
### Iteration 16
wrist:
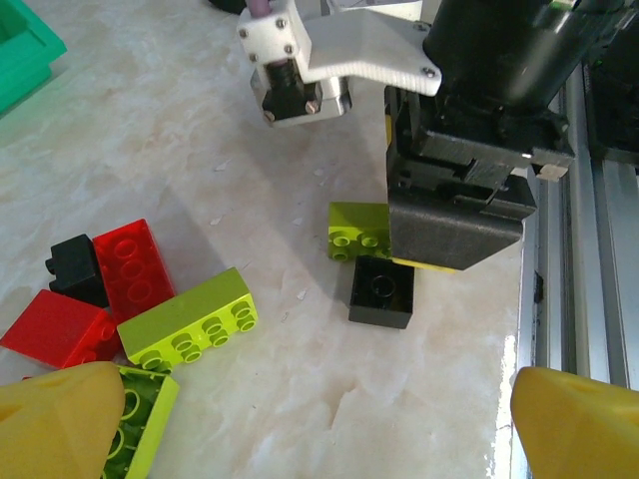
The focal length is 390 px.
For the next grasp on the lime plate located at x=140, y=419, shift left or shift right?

Left


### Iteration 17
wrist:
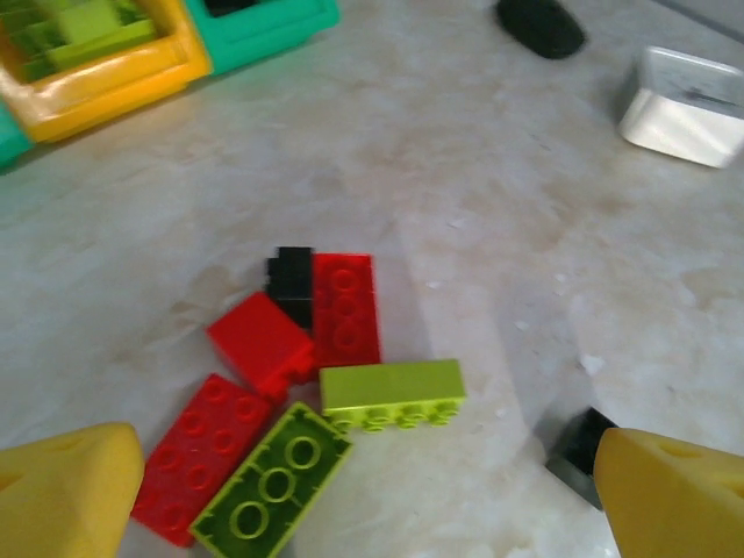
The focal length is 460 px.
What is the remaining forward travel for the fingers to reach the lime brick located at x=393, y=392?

9.0 cm

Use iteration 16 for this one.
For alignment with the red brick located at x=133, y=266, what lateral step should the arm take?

10.4 cm left


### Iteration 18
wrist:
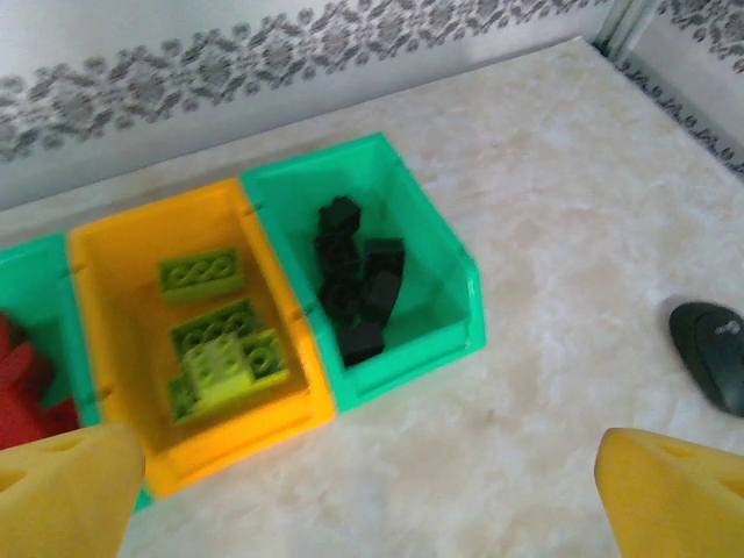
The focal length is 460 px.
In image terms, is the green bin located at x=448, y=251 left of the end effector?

No

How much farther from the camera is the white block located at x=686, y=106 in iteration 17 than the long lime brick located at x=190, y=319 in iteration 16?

13.8 cm

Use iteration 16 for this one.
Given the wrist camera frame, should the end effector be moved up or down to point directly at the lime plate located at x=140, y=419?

Down

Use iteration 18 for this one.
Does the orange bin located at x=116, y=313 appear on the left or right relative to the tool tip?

Left

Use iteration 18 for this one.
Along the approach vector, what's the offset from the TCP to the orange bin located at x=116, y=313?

19.7 cm

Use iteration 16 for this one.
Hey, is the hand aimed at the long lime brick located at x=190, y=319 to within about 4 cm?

No

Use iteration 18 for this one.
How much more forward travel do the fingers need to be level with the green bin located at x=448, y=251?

23.1 cm

